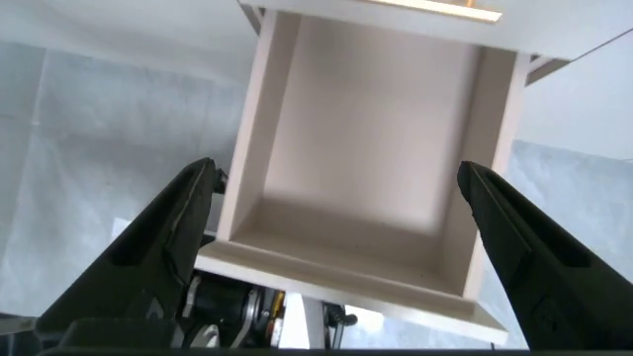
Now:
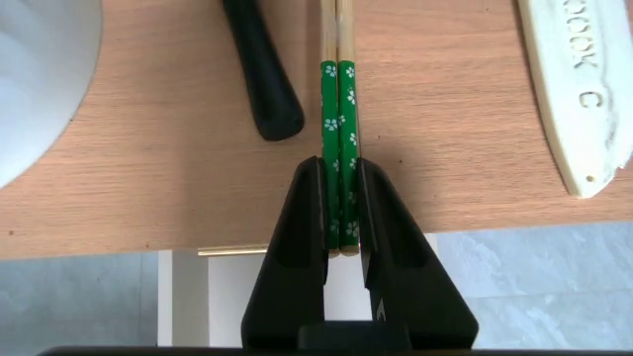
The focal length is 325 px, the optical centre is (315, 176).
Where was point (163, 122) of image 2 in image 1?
out of view
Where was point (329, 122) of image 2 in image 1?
out of view
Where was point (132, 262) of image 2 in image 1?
[198, 110]
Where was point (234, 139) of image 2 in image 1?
out of view
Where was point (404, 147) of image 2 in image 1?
out of view
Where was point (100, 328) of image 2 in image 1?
[161, 160]
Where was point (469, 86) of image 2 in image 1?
out of view
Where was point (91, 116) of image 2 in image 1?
out of view
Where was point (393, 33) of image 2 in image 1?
out of view
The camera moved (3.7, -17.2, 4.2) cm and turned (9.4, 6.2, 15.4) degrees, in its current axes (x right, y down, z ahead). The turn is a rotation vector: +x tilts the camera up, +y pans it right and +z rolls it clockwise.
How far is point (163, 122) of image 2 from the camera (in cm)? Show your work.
Same point in image 1: out of view, so can't triangulate
Depth ≈ 17.6 cm
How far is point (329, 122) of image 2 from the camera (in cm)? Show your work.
Same point in image 1: out of view, so can't triangulate
Depth ≈ 13.3 cm
